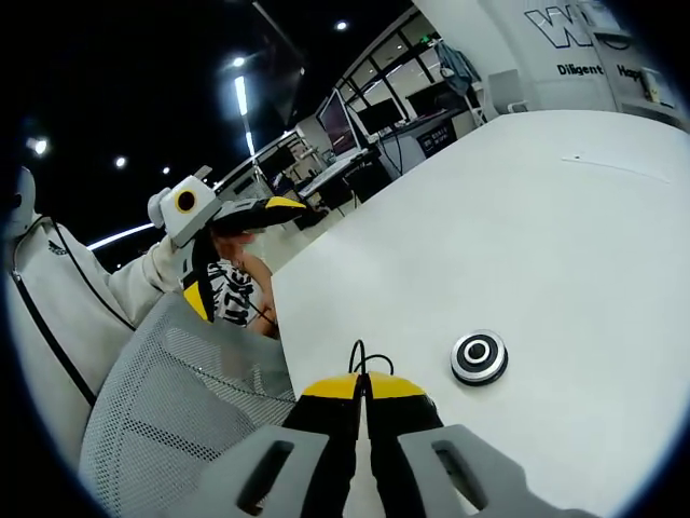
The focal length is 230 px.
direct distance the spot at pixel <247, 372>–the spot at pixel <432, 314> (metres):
0.24
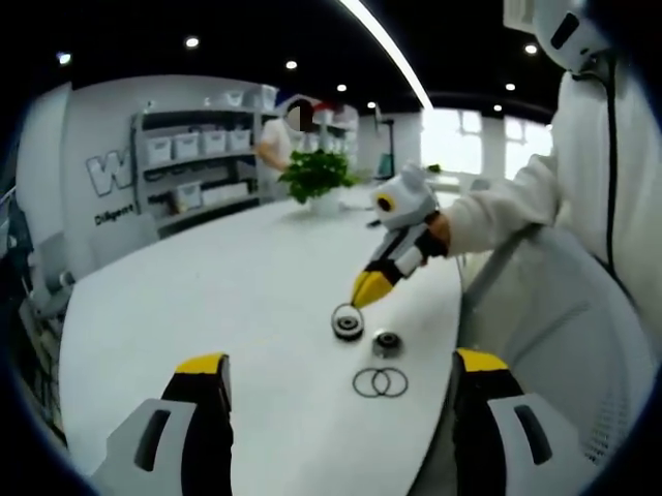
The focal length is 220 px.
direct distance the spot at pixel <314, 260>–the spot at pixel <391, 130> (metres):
2.11
